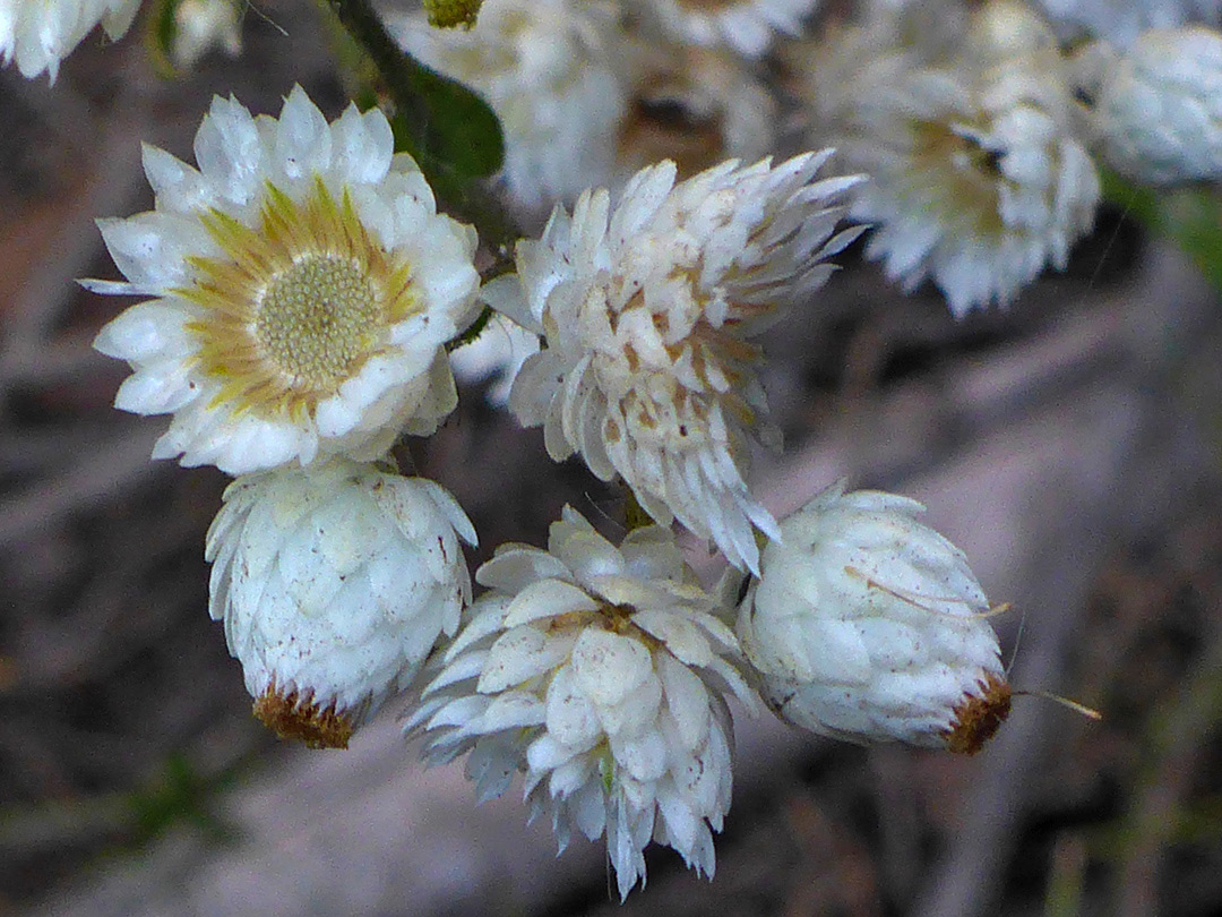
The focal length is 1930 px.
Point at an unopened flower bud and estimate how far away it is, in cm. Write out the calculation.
Location: (335, 590)
Edges: (278, 734), (381, 472)
Span in pixels = sqrt((381 - 278)**2 + (734 - 472)**2) = 282 px
Actual span ~ 1.1 cm
Depth = focal length * actual span / span in pixels = 1930 * 1.1 / 282 = 7.5 cm
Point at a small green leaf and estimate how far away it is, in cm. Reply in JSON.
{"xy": [456, 123], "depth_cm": 8.4}
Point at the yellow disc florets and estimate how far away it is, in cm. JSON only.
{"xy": [293, 302], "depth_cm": 8.4}
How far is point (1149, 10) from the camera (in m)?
0.103
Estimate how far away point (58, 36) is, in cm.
7.7
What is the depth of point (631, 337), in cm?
7.4
